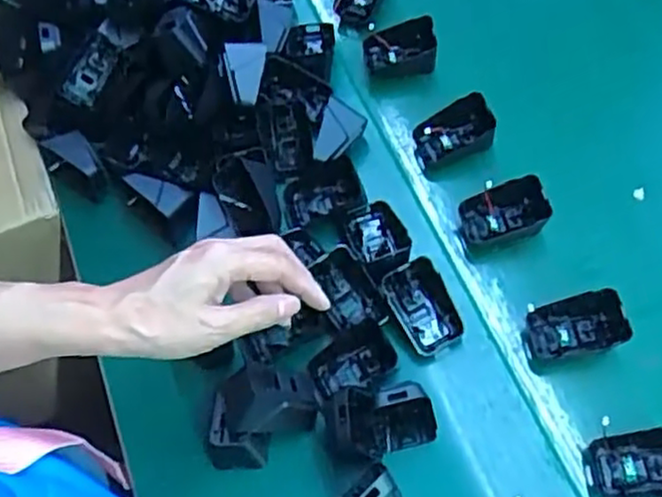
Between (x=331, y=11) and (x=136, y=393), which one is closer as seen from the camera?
(x=136, y=393)

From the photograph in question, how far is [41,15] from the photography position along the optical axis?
718 millimetres

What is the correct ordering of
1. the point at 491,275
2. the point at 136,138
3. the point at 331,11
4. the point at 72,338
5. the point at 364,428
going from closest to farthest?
the point at 72,338 → the point at 364,428 → the point at 491,275 → the point at 136,138 → the point at 331,11

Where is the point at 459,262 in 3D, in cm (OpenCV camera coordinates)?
(11.0, 1.2, 61.1)

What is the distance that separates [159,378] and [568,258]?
1.135ft

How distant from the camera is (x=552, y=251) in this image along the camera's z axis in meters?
0.60

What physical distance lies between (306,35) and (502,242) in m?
0.29

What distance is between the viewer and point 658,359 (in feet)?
1.84

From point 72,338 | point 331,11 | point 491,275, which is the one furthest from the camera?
point 331,11

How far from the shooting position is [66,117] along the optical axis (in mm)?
686

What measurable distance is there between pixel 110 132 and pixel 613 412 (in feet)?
1.64

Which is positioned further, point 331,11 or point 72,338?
point 331,11

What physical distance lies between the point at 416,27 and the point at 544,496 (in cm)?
43.3

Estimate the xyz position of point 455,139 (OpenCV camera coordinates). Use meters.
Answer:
(0.113, -0.098, 0.645)

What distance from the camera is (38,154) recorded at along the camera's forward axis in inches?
26.79

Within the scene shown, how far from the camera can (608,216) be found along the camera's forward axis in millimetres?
621

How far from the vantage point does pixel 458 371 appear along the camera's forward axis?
56.0 centimetres

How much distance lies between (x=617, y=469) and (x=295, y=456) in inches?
9.16

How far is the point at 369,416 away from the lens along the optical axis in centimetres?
53.2

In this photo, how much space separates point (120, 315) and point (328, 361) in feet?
0.65

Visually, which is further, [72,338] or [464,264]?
[464,264]

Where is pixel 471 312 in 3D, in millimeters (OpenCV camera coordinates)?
(114, 52, 580)

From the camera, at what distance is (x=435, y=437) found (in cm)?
52.9
